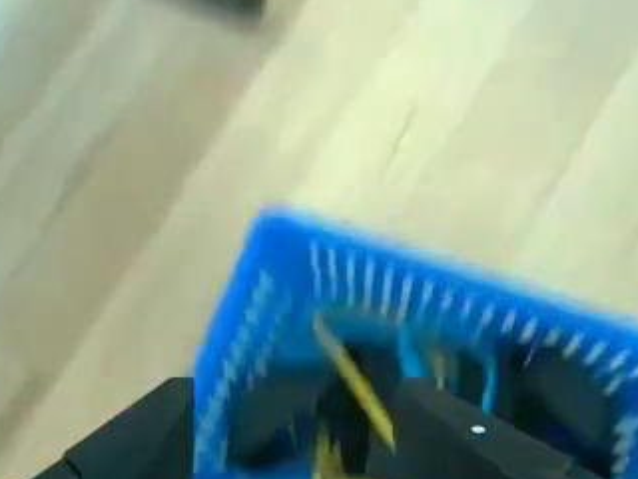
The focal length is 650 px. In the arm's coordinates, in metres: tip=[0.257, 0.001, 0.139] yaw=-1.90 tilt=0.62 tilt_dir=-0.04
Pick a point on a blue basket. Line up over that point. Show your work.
Blue basket: at (314, 268)
Going straight down, the gripper lands at: (334, 432)
Offset right in the picture ≈ -0.005 m
Offset up in the picture ≈ 0.061 m
Picture right, in the arm's axes = (cos(yaw), sin(yaw)) = (cos(-1.90), sin(-1.90)) = (-0.323, -0.946)
Picture up, in the arm's axes = (-sin(yaw), cos(yaw)) = (0.946, -0.323)
Move = offset right × picture right + offset up × picture up = -0.005 × (-0.323, -0.946) + 0.061 × (0.946, -0.323) = (0.059, -0.015) m
Target = tip + move = (0.257, 0.001) + (0.059, -0.015) = (0.316, -0.014) m
Length of the move = √(0.059² + (-0.015)²) = 0.061 m
Already lined up (within 0.02 m)? 0.061 ≥ 0.02, so no
